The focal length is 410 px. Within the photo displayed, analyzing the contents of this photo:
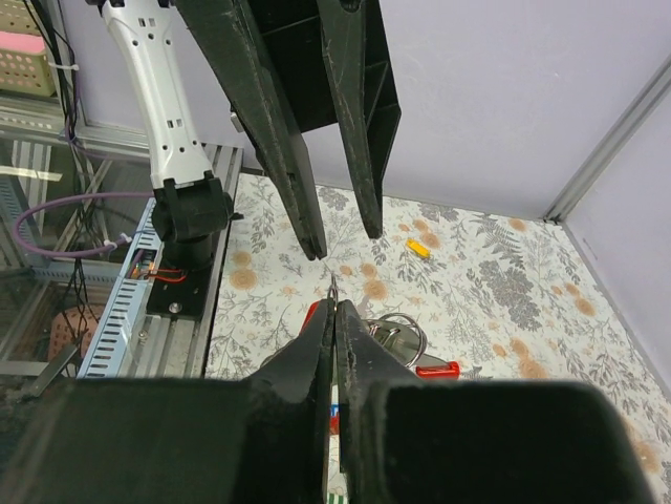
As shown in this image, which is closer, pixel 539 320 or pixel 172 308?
pixel 172 308

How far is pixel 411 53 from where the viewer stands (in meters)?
0.693

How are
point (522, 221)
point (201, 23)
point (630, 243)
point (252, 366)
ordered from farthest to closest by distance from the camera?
point (522, 221)
point (630, 243)
point (252, 366)
point (201, 23)

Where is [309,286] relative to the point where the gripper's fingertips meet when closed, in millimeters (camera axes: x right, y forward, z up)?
(-43, 468, -26)

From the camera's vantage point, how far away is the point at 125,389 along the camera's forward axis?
0.113ft

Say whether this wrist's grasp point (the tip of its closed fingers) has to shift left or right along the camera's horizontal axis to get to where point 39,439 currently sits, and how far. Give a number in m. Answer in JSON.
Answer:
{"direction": "left", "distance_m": 0.023}

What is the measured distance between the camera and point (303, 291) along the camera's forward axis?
0.606m

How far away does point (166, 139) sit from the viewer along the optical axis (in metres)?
0.456

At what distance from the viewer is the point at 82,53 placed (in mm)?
657

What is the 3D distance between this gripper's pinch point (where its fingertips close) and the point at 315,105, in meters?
0.098

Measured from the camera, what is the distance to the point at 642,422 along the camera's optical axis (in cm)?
59.6

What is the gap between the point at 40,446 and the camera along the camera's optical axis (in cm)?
3.1

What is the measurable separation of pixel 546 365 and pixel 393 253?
296mm

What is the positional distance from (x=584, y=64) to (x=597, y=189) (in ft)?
0.895

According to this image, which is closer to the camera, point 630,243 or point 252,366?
point 252,366

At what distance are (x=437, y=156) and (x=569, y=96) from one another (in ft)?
0.860

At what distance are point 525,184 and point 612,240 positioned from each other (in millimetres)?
208

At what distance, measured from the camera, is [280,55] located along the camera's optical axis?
0.170m

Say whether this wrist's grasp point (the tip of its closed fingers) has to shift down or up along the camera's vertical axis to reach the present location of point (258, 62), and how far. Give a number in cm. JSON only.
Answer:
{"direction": "up", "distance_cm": 8.6}

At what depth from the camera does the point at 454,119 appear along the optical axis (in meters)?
0.785

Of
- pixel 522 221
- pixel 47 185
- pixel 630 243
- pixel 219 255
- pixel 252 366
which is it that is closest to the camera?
pixel 252 366

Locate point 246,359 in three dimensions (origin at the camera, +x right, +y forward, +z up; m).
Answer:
(-0.115, 0.510, -0.128)

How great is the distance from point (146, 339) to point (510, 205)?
80.6cm

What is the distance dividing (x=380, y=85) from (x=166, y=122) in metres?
0.361

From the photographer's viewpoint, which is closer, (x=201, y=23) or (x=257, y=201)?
(x=201, y=23)

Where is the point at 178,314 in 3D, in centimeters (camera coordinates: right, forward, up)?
(-20.6, 52.4, -7.4)

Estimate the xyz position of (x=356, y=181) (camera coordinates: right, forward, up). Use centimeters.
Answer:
(0.6, 14.3, 2.6)
